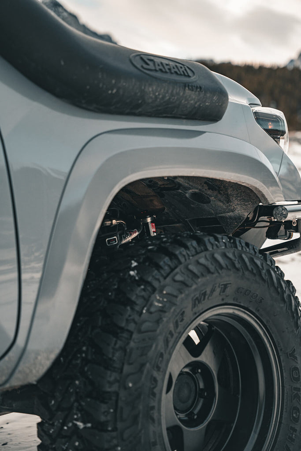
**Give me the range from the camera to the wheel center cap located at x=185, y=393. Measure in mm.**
1793 mm

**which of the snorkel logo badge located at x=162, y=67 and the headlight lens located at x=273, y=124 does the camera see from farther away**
the headlight lens

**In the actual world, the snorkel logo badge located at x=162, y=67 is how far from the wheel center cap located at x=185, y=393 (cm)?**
82.6 cm

